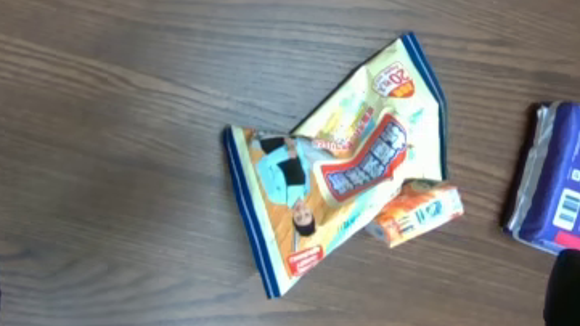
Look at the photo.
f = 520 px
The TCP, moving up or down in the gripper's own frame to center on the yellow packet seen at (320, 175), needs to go 17.2 centimeters down.
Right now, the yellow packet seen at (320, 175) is 33.0 centimeters from the gripper tips.
